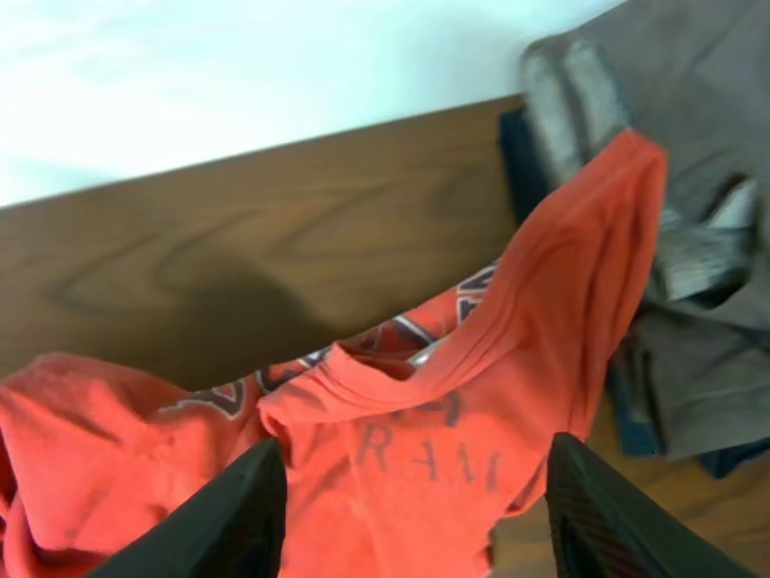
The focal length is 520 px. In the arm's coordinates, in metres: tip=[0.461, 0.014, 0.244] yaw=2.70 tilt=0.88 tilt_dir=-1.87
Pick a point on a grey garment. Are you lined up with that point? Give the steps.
Grey garment: at (746, 386)
Spot straight below the gripper: (485, 517)
Offset right in the picture ≈ 0.124 m
Offset up in the picture ≈ 0.050 m
Picture right, in the arm's axes = (cos(yaw), sin(yaw)) = (cos(2.70), sin(2.70)) = (-0.904, 0.427)
Picture up, in the arm's axes = (-sin(yaw), cos(yaw)) = (-0.427, -0.904)
Move = offset right · picture right + offset up · picture up = 0.124 · (-0.904, 0.427) + 0.050 · (-0.427, -0.904) = (-0.133, 0.008) m
Goal = tip + move = (0.461, 0.014) + (-0.133, 0.008) = (0.328, 0.022) m
Length of the move = √((-0.133)² + 0.008²) = 0.133 m
Lined up (within 0.02 m)? 0.133 ≥ 0.02, so no
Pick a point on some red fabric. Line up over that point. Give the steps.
Red fabric: at (81, 447)
Spot straight below the gripper: (485, 517)
Offset right in the picture ≈ -0.164 m
Offset up in the picture ≈ 0.022 m
Picture right, in the arm's axes = (cos(yaw), sin(yaw)) = (cos(2.70), sin(2.70)) = (-0.904, 0.427)
Picture up, in the arm's axes = (-sin(yaw), cos(yaw)) = (-0.427, -0.904)
Move = offset right · picture right + offset up · picture up = -0.164 · (-0.904, 0.427) + 0.022 · (-0.427, -0.904) = (0.139, -0.090) m
Goal = tip + move = (0.461, 0.014) + (0.139, -0.090) = (0.600, -0.076) m
Length of the move = √(0.139² + (-0.090)²) = 0.166 m
Lined up before the move (within 0.02 m)? 0.166 ≥ 0.02, so no
